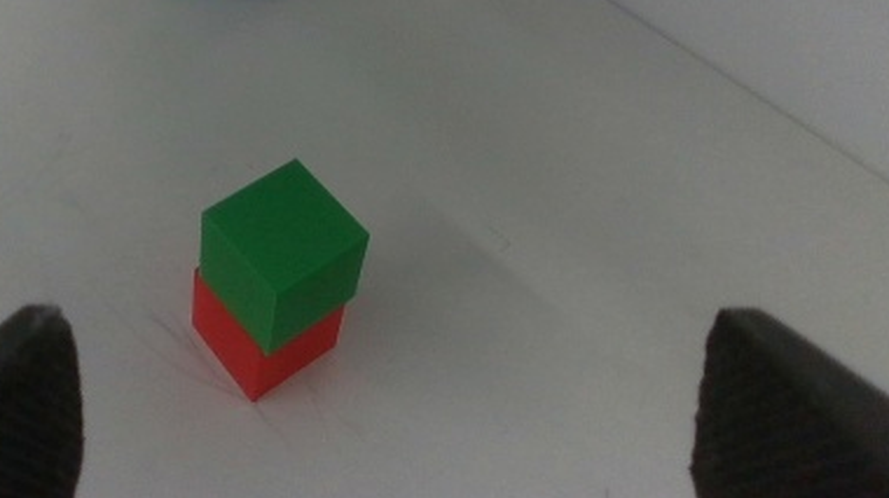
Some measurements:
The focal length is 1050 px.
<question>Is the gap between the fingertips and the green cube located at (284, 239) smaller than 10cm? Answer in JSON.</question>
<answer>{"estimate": false}</answer>
